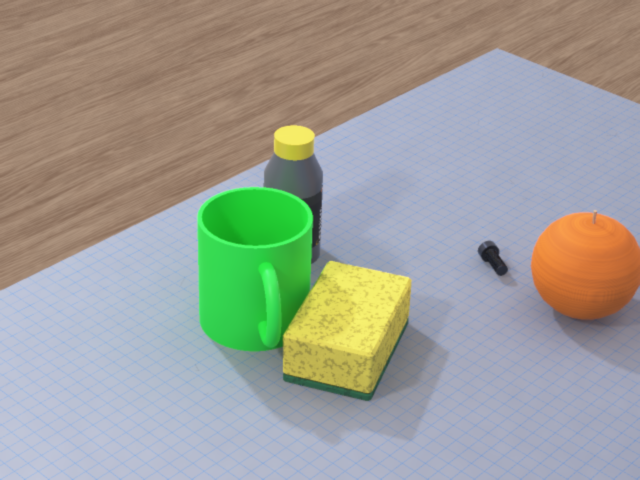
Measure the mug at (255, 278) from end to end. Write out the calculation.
Physical span: about 11.8 cm
Edges: (255, 187), (255, 350)
Span in pixels = 350 - 187 = 163 px
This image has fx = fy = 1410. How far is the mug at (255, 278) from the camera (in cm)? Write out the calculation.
Distance from the camera = focal length * physical span / span in pixels = 1410 * 11.8 / 163 = 102.1 cm
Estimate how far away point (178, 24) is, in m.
3.679
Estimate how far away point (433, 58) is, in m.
3.555
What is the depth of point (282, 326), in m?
0.994
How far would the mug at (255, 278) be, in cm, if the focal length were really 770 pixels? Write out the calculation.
Distance from the camera = focal length * physical span / span in pixels = 770 * 11.8 / 163 = 55.7 cm
